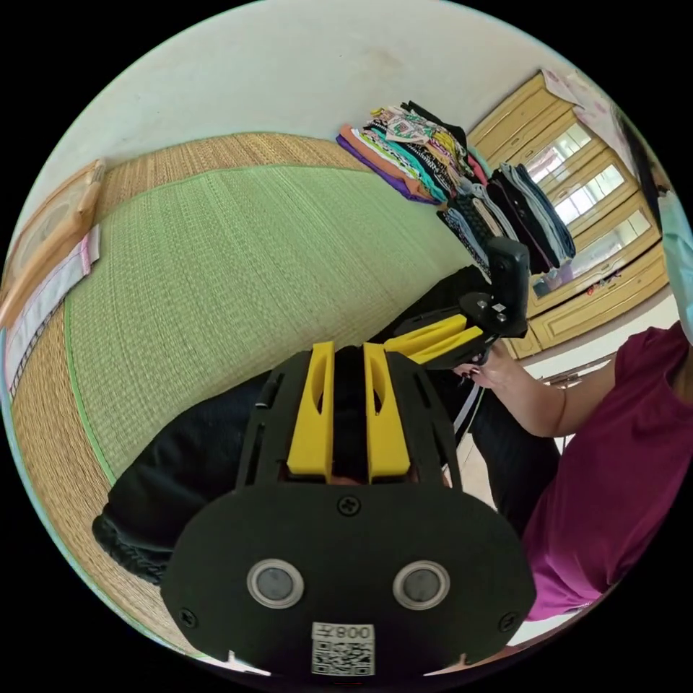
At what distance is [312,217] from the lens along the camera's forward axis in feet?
1.323

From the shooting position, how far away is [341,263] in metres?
0.391

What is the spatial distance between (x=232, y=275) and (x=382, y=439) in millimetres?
327

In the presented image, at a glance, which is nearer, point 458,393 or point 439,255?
point 458,393

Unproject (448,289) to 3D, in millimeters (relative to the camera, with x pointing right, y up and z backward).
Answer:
(278, 177, -523)

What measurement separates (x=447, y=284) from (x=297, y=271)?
0.438m

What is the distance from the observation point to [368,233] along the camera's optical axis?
18.74 inches

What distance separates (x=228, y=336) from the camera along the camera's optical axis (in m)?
0.249

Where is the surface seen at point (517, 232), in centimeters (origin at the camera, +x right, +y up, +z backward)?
(75.6, 54.5, -63.5)

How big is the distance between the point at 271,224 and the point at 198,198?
18.9cm

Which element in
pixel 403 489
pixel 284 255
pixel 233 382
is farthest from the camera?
pixel 284 255

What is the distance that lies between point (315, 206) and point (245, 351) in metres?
0.398

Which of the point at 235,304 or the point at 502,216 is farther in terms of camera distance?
the point at 502,216

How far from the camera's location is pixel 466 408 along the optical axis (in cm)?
35.3

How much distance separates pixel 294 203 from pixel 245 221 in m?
0.140

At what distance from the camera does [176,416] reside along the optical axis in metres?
0.184

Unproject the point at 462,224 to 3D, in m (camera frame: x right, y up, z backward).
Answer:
(0.524, 0.597, -0.759)

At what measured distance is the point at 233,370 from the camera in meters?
0.239

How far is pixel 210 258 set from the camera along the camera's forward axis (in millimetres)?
266

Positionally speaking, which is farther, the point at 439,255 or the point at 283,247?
the point at 439,255

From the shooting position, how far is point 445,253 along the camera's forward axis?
0.672 metres

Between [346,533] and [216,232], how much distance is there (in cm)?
43.5

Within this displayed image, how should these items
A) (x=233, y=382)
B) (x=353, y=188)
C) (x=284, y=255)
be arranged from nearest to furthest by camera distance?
(x=233, y=382)
(x=284, y=255)
(x=353, y=188)
